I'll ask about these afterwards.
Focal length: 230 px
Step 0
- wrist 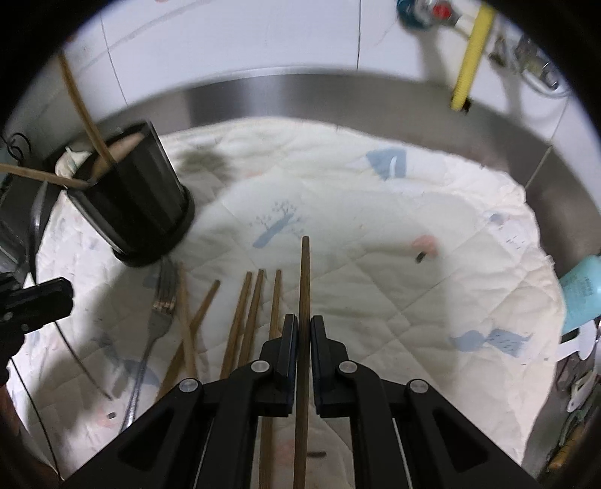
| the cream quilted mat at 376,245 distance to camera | 193 mm |
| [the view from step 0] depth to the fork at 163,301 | 175 mm |
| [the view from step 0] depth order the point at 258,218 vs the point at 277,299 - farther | the point at 258,218 |
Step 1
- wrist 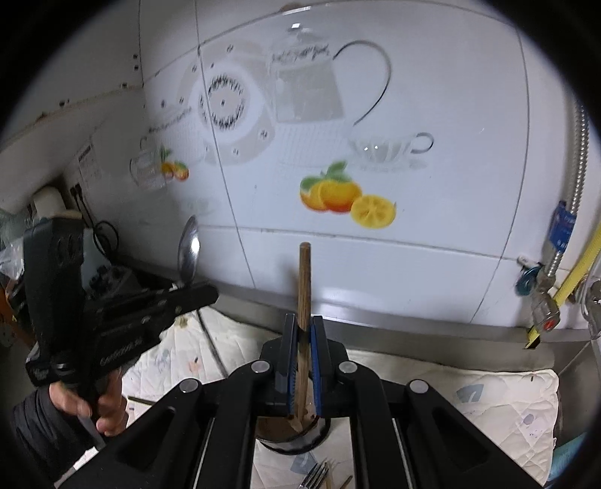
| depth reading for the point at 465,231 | 188 mm |
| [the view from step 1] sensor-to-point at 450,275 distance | 222 mm |
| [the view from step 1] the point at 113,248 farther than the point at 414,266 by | 246 mm |
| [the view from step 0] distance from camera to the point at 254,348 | 154 mm |
